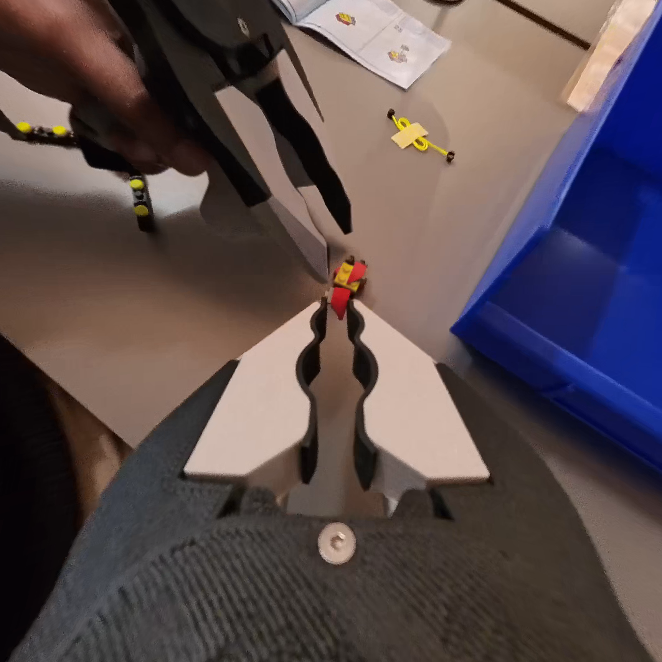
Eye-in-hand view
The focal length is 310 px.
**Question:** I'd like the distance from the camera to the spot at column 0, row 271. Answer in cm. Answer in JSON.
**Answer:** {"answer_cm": 19.6}

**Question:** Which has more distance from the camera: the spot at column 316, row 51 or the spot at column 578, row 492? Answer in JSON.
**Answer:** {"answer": "spot at column 316, row 51"}

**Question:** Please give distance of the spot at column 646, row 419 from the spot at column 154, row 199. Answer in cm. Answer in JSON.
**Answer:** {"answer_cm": 32.3}

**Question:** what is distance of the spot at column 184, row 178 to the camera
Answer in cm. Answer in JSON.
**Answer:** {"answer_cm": 23.2}

